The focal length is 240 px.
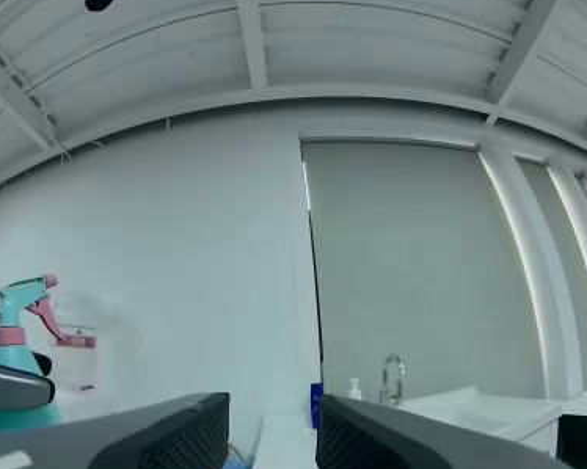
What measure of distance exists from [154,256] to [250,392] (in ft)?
2.714

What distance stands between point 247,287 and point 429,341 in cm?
95.8

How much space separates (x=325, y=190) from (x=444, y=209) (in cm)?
79.3

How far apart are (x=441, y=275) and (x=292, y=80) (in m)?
1.522

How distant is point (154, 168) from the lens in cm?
142.6

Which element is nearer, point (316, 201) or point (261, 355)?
point (261, 355)

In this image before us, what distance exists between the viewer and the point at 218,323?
0.945 meters

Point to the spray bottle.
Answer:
(19, 347)

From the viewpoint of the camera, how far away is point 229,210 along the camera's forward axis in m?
1.238

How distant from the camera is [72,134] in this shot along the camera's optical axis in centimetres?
146.3

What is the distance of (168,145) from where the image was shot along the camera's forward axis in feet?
5.036

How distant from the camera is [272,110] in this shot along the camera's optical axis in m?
1.671

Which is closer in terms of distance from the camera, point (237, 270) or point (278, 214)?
point (237, 270)

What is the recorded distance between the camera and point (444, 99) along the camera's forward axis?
1.554 metres

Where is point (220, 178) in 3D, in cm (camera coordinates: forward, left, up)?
(135.5, 41.6, 33.7)

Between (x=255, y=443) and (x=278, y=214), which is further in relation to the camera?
(x=278, y=214)

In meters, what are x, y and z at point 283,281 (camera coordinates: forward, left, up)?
(1.047, 0.045, -0.210)

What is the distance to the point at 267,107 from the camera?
1694mm
